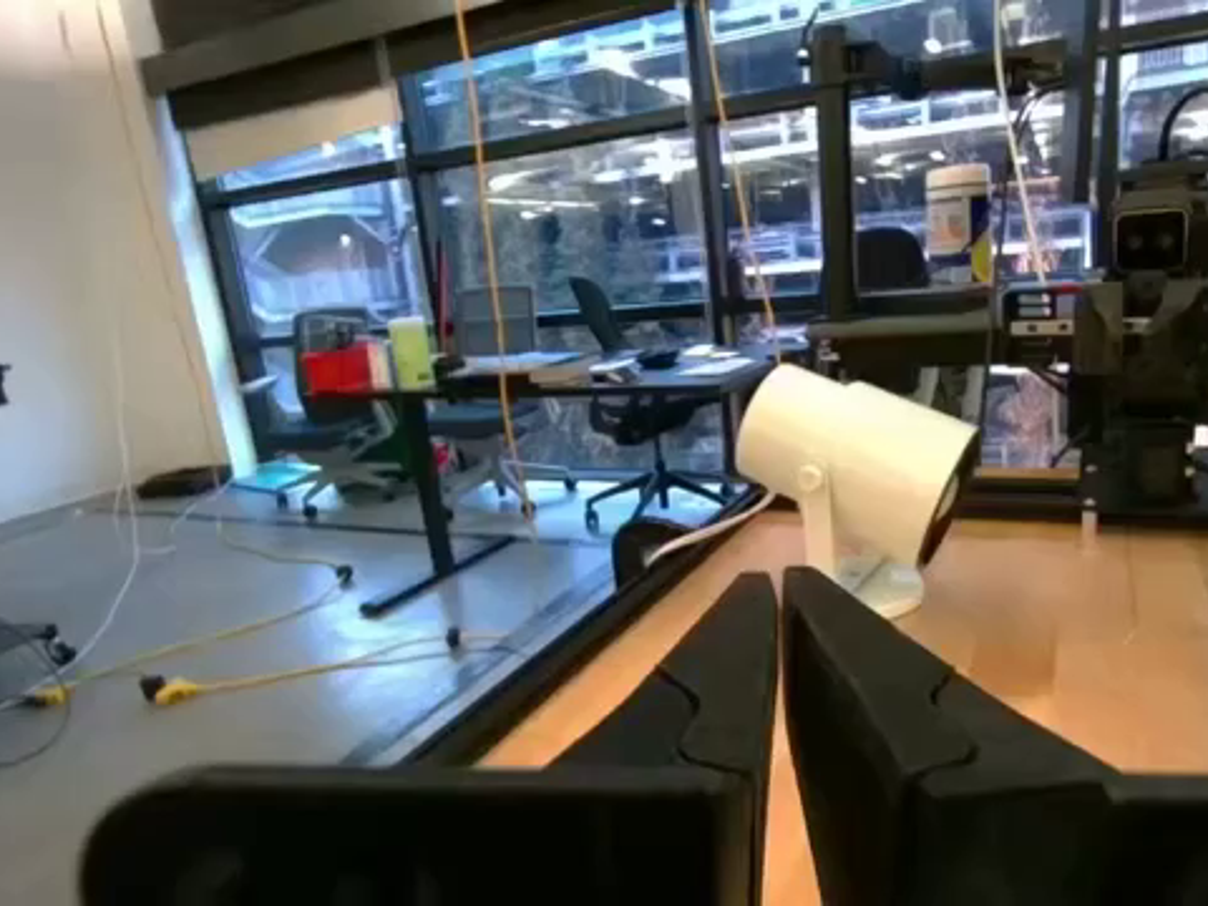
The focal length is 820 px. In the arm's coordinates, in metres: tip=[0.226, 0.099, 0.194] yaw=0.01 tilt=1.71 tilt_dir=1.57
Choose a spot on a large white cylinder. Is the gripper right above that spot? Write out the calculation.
Large white cylinder: pixel (864, 466)
Where the gripper would land: below the image
Error right in the image ≈ 0.085 m
Error up in the image ≈ 0.425 m
Image right, in the arm's axes = (cos(yaw), sin(yaw)) = (cos(0.01), sin(0.01)) = (1.000, 0.010)
Image up, in the arm's axes = (-sin(yaw), cos(yaw)) = (-0.010, 1.000)
Move = error right · image right + error up · image up = 0.085 · (1.000, 0.010) + 0.425 · (-0.010, 1.000) = (0.081, 0.426) m
New position = tip + move = (0.226, 0.099) + (0.081, 0.426) = (0.307, 0.525) m
Distance to move = √(0.081² + 0.426²) = 0.434 m
Lined up (within 0.02 m)? 0.434 ≥ 0.02, so no
